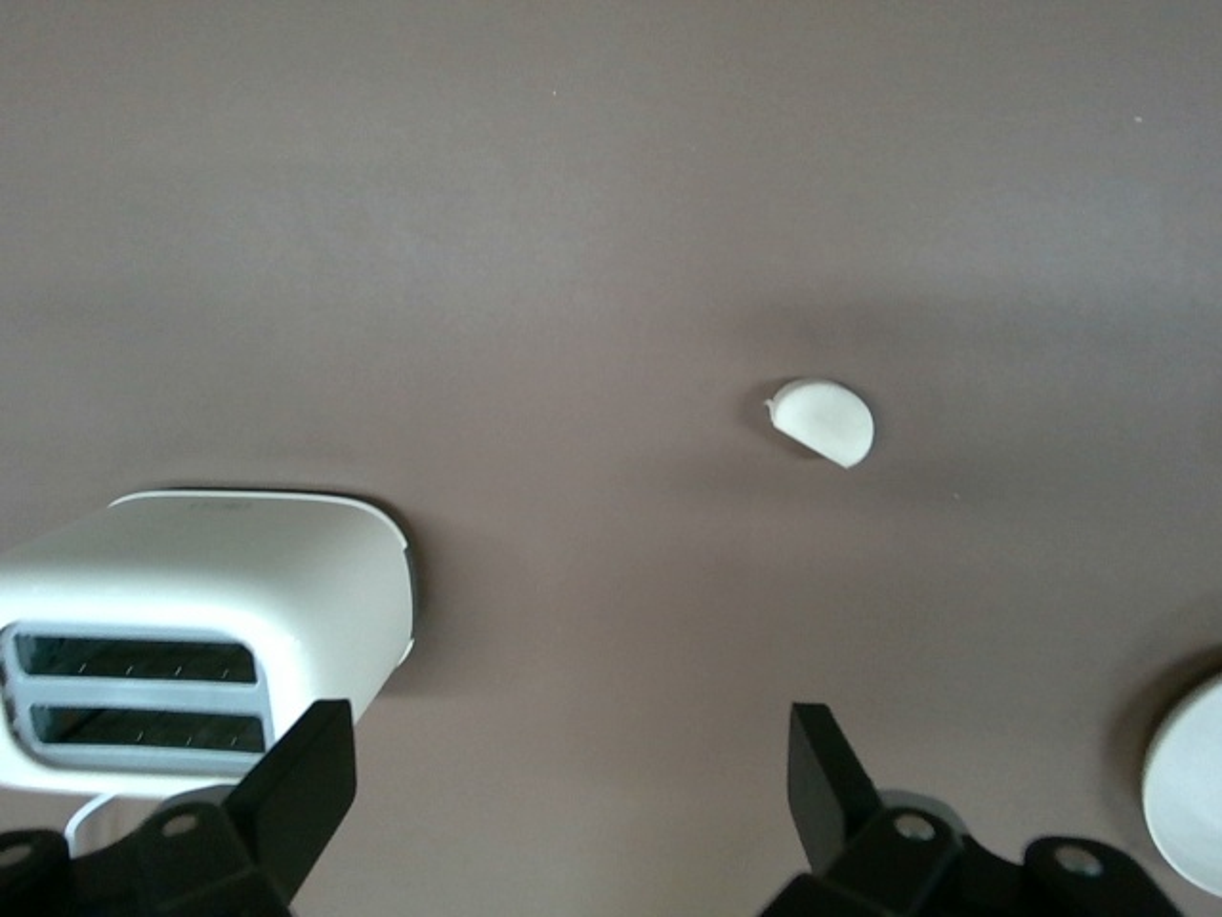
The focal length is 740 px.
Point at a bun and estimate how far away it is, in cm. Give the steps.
Location: (825, 423)
Endpoints: (777, 390), (874, 444)
Apparent span = √((874 - 777)² + (444 - 390)²) = 111 px
Physical span ≈ 6.8 cm
Distance = focal length · physical span / apparent span = 740 · 6.8 / 111 = 45.3 cm
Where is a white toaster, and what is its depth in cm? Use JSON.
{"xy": [212, 612], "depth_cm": 36.7}
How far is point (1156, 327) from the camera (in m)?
0.461
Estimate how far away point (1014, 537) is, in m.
0.499
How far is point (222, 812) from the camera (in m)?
0.109
